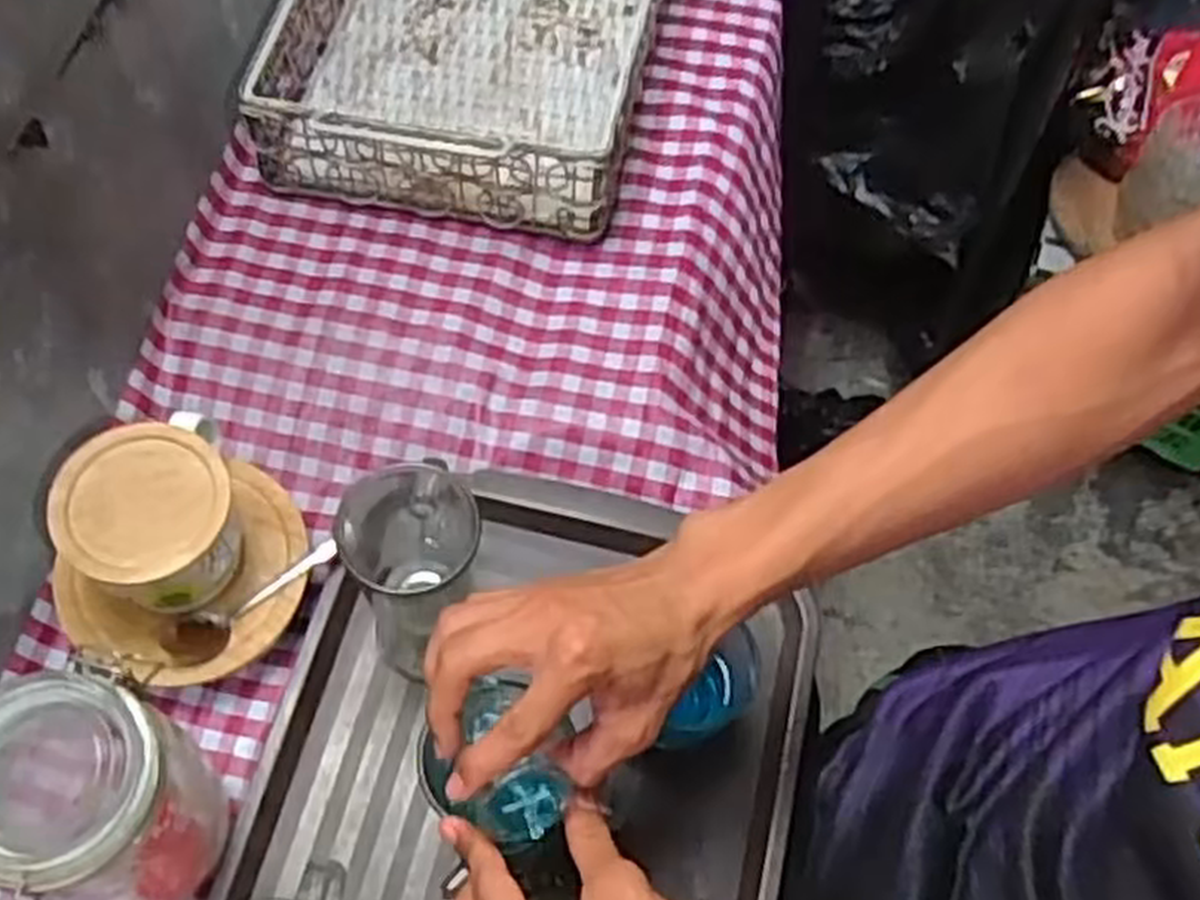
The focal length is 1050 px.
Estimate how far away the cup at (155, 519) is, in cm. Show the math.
Endpoints: (45, 522), (240, 524)
True size ≈ 11.4 cm
Apparent size = √((240 − 45)² + (524 − 522)²) = 195 px
Depth = focal length × true size / apparent size = 1050 × 11.4 / 195 = 61.4 cm
